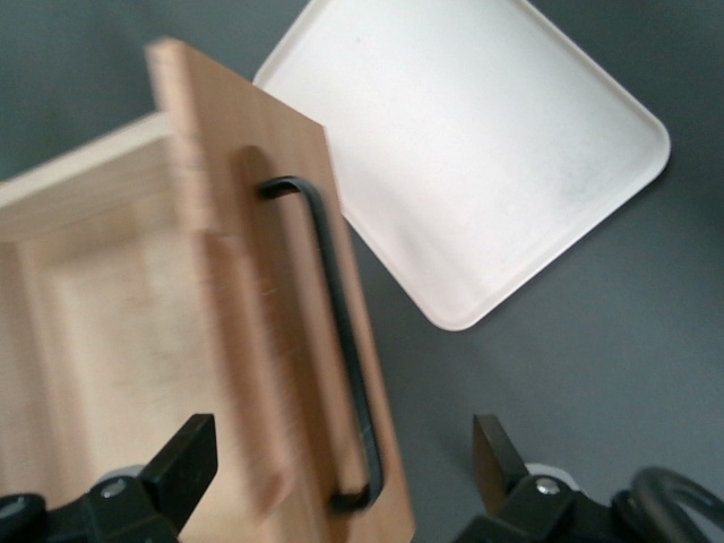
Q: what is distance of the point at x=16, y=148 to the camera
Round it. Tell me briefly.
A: It's roughly 29 in from the lens.
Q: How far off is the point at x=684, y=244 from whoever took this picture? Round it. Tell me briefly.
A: 15 in or so.
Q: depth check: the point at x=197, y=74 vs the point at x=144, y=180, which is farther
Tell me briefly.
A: The point at x=144, y=180, it's more distant.
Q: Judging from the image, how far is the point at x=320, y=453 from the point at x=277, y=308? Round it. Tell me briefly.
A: approx 3 in
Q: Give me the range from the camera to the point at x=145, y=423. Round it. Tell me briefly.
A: I'd say 13 in.
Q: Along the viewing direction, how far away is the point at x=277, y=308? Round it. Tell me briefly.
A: Maybe 8 in.
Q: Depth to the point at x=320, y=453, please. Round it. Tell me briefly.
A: Around 8 in.
